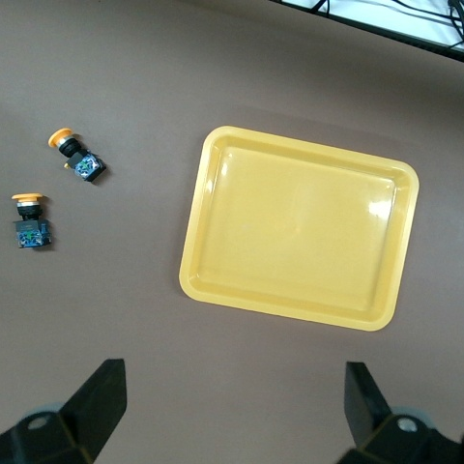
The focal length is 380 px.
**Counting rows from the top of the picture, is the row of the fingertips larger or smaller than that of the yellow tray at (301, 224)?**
larger

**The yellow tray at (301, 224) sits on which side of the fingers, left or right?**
right

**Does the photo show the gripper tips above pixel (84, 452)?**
yes

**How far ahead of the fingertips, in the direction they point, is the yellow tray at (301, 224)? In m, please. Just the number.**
0.43

